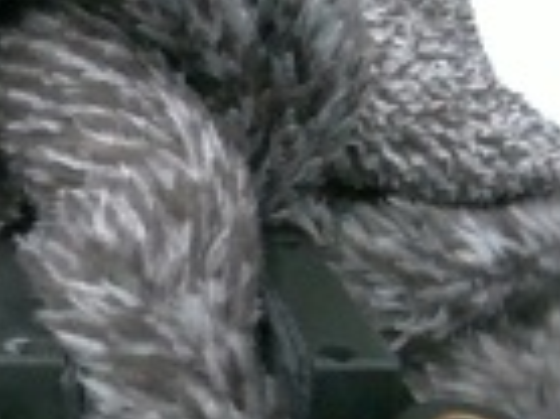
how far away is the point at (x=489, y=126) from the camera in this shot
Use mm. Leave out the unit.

126

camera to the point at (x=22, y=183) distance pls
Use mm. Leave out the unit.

88

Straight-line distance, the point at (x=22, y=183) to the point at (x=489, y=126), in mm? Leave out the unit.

66

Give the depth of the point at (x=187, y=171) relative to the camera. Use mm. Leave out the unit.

84

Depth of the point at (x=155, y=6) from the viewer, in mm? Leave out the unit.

85

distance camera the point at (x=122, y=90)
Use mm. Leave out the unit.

85

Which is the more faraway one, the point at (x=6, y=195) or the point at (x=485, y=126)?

point at (x=485, y=126)

